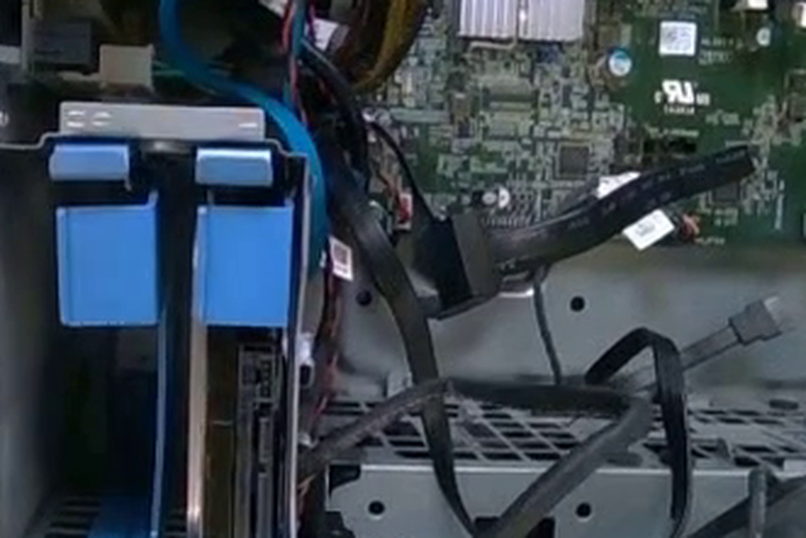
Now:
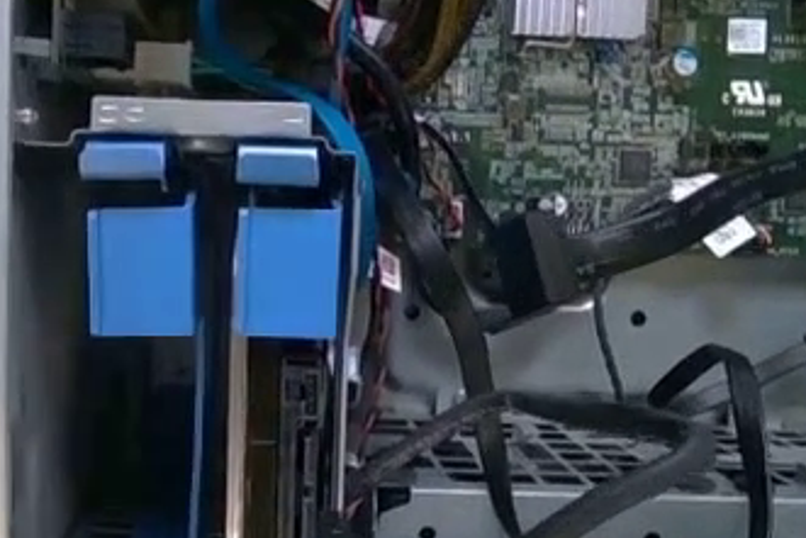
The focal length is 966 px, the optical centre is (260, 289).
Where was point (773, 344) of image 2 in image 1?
[701, 328]
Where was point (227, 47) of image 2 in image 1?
[186, 50]
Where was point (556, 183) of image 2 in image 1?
[499, 177]
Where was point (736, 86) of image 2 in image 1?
[668, 85]
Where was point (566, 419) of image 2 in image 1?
[509, 401]
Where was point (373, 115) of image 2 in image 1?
[325, 115]
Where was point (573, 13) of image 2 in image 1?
[515, 16]
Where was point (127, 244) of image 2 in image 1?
[94, 240]
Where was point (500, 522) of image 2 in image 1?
[444, 496]
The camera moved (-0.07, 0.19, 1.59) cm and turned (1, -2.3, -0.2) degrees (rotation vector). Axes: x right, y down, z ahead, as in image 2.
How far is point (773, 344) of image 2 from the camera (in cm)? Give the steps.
In image 1: (701, 328)
Lens distortion: small
With the camera's turn undone = (701, 328) rotated by (-1, 2.3, 0.2) degrees = (749, 347)
Disparity in x = 749 − 773 = -24 px
Pixels from centre = 749 − 260 = 489 px
Depth = (focal length × move right − pixels from centre × move ahead) / disparity = (966 × (-0.07) − 489 × 1.59) / (-24) = (-67.62 − 777.51) / (-24) = -845.13 / (-24) = 35.2 cm
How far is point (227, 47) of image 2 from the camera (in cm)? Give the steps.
In image 1: (186, 50)
Lens distortion: small
With the camera's turn undone = (186, 50) rotated by (-1, 2.3, 0.2) degrees = (226, 68)
Disparity in y = 68 − 47 = 21 px
Pixels from centre = 68 − 289 = -221 px
Depth = (focal length × move down − pixels from centre × move ahead) / disparity = (966 × 0.19 − (-221) × 1.59) / 21 = (183.54 − (-351.39)) / 21 = 534.93 / 21 = 25.5 cm
